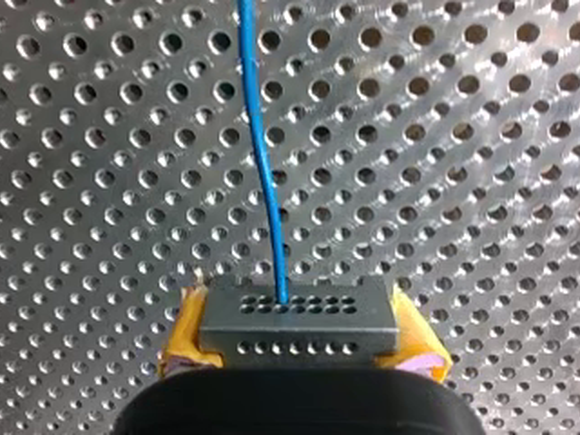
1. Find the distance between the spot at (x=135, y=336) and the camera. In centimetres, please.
roughly 30.1 cm
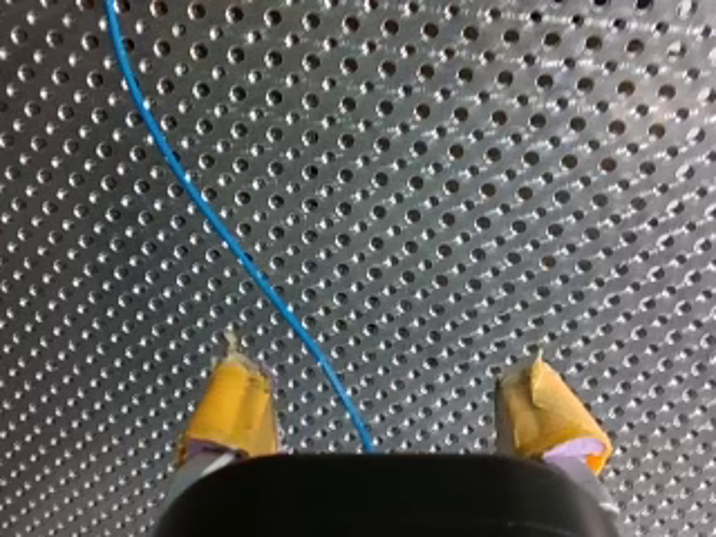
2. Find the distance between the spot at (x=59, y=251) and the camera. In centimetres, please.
roughly 43.2 cm
